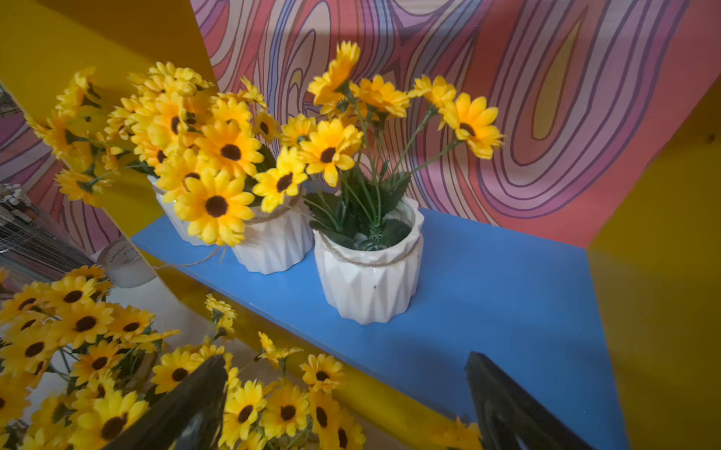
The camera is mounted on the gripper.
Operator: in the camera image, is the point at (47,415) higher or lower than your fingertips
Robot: lower
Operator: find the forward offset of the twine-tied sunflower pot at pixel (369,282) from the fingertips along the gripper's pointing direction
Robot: approximately 8.8 cm
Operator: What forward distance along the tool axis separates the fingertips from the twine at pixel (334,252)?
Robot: approximately 9.2 cm
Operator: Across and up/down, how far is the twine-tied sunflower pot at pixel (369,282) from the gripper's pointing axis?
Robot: 1.4 cm right, then 3.2 cm down
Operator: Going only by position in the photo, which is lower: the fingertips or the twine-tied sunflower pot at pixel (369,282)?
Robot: the fingertips
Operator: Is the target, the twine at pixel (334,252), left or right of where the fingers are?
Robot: left
